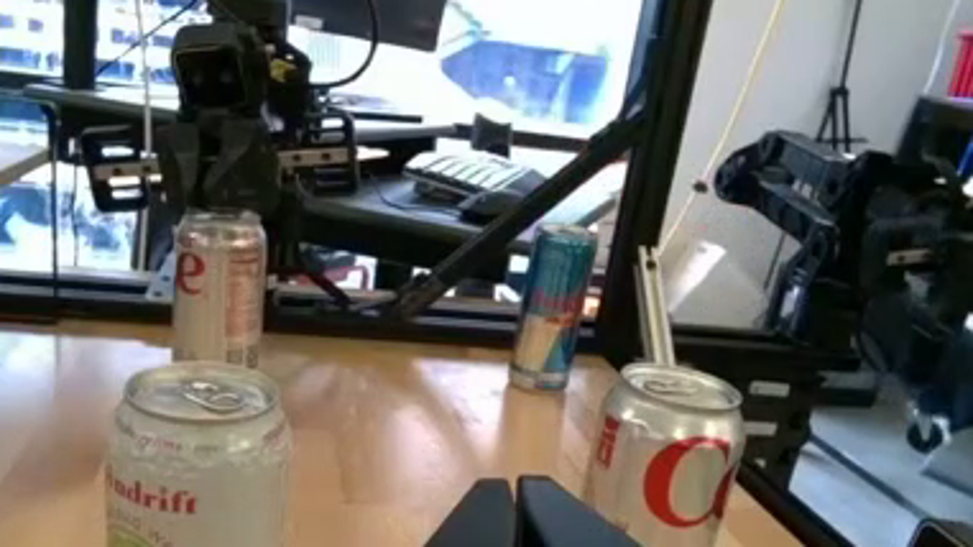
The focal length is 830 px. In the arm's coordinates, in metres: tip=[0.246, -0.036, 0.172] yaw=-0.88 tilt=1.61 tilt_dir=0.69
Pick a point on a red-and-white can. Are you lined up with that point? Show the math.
Red-and-white can: at (667, 448)
Spot straight below the gripper: below the picture
Offset right in the picture ≈ 0.102 m
Offset up in the picture ≈ 0.226 m
Picture right, in the arm's axes = (cos(yaw), sin(yaw)) = (cos(-0.88), sin(-0.88)) = (0.637, -0.771)
Picture up, in the arm's axes = (-sin(yaw), cos(yaw)) = (0.771, 0.637)
Move = offset right × picture right + offset up × picture up = 0.102 × (0.637, -0.771) + 0.226 × (0.771, 0.637) = (0.239, 0.065) m
Goal = tip + move = (0.246, -0.036) + (0.239, 0.065) = (0.485, 0.029) m
Length of the move = √(0.239² + 0.065²) = 0.248 m
Lined up (within 0.02 m)? 0.248 ≥ 0.02, so no
